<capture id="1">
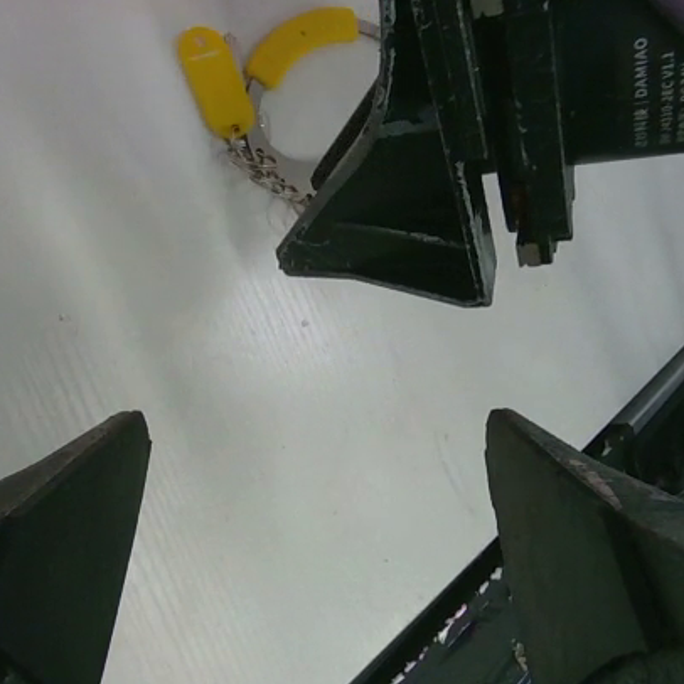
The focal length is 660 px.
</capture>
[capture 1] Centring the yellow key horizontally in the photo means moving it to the right.
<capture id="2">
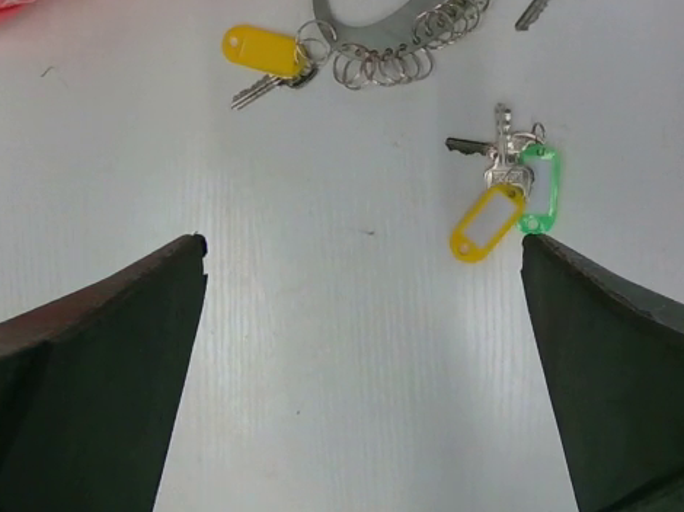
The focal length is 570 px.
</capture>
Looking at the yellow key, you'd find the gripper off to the left in this shot.
